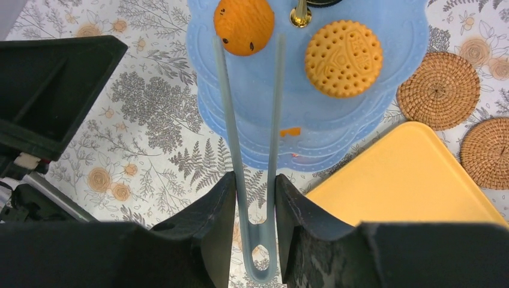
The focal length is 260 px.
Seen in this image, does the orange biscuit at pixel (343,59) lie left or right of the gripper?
Right.
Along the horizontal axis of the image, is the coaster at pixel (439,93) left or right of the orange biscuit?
Right.
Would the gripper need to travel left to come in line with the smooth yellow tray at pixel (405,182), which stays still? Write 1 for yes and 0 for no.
0
